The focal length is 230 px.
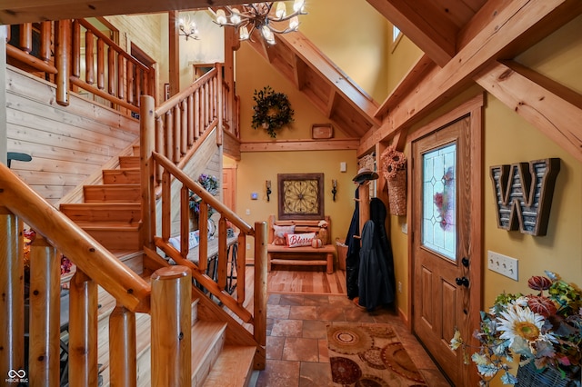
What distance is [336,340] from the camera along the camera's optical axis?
2334 mm

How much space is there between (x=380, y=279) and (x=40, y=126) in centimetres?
395

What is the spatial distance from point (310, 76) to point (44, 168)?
3801 millimetres

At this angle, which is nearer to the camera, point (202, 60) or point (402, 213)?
point (402, 213)

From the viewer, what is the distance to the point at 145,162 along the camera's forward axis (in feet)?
6.37

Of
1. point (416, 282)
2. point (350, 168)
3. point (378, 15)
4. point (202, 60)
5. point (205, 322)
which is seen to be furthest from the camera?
point (202, 60)

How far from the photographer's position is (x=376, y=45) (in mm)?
2932

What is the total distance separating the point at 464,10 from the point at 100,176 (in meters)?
3.75

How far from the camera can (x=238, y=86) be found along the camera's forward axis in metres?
4.93

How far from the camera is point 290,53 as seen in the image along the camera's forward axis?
3.82m

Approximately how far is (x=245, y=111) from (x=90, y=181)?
9.97 feet

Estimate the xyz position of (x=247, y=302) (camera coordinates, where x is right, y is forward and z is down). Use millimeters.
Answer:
(-571, 3098, 1436)

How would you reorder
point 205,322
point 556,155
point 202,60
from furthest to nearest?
point 202,60
point 205,322
point 556,155

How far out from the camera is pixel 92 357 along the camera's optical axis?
0.77 meters

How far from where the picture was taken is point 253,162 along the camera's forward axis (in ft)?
16.0

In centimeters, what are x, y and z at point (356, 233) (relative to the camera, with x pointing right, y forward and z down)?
(97, 344, 58)

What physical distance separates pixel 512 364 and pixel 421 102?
6.23ft

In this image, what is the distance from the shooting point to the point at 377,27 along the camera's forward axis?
2.94 meters

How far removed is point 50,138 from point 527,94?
12.2 feet

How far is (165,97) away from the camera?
229 inches

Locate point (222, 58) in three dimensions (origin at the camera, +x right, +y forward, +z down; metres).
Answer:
(-1.73, 5.93, -3.41)

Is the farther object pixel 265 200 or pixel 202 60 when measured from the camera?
pixel 202 60

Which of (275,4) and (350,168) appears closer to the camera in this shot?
(275,4)
